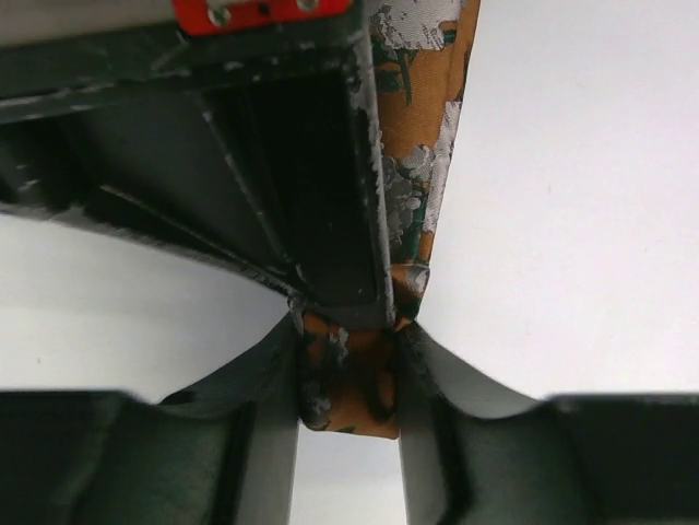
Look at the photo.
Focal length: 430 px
| closer to camera (point (317, 312) vs point (320, 188)) | point (320, 188) |
| closer to camera (point (506, 219) vs point (165, 426)) | point (165, 426) |
| closer to camera (point (61, 156) vs point (306, 467)) | point (61, 156) |
| viewer distance to point (95, 179) | 3 inches |
